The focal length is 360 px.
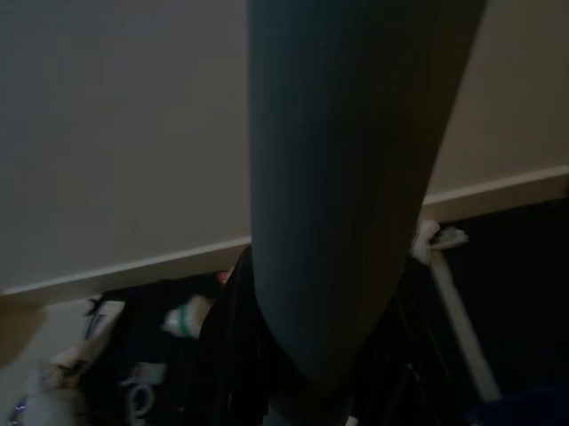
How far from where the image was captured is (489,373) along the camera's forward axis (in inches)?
20.82

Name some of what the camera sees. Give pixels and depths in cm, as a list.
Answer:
- grey broom pole [351,177]: 5.3 cm

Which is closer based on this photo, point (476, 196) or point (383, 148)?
point (383, 148)

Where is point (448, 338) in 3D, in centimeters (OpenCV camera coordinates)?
(25.7, 20.0, 57.6)

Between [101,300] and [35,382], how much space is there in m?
0.24

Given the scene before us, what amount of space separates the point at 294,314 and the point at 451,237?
26.28 inches

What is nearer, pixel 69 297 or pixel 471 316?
pixel 471 316

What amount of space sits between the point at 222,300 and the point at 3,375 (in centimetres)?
99.7

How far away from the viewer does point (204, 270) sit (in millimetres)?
784

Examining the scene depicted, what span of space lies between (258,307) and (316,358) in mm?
14

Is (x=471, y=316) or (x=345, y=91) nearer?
(x=345, y=91)

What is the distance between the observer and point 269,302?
0.06 meters

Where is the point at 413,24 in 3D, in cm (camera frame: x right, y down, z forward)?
(1.5, -2.3, 4.3)

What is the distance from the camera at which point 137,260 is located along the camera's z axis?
0.77m

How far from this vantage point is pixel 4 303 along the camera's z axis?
85.6 centimetres

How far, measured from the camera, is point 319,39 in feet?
0.14

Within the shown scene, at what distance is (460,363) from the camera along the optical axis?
54.8 cm

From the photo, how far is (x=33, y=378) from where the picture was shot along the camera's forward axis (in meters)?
0.62
